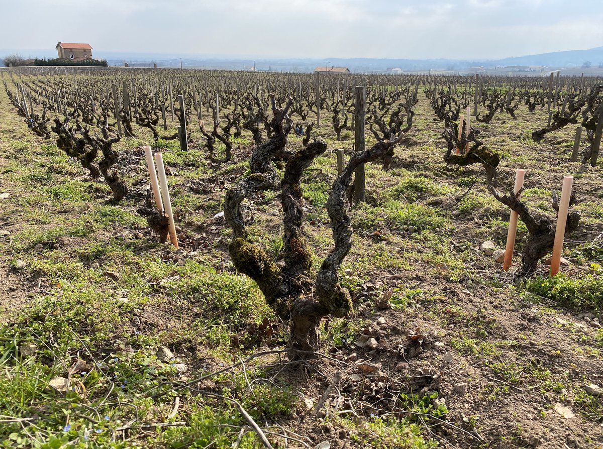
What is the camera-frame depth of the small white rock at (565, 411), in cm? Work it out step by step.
Edge pixels: (555, 403), (572, 418)
True size parallel to the image plane ≈ 16.7 cm
Size in pixels = √((572 - 555)² + (418 - 403)²) = 23 px
Focal length ≈ 380 px
Depth = focal length × true size / size in pixels = 380 × 16.7 / 23 = 275.9 cm
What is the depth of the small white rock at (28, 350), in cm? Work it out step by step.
Edge pixels: (18, 350), (36, 350)
True size parallel to the image plane ≈ 15.6 cm
Size in pixels = 36 - 18 = 18 px
Depth = focal length × true size / size in pixels = 380 × 15.6 / 18 = 329.3 cm
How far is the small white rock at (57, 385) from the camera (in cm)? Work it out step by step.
Edge pixels: (48, 384), (68, 384)
True size parallel to the image plane ≈ 15.6 cm
Size in pixels = 68 - 48 = 20 px
Depth = focal length × true size / size in pixels = 380 × 15.6 / 20 = 296.4 cm
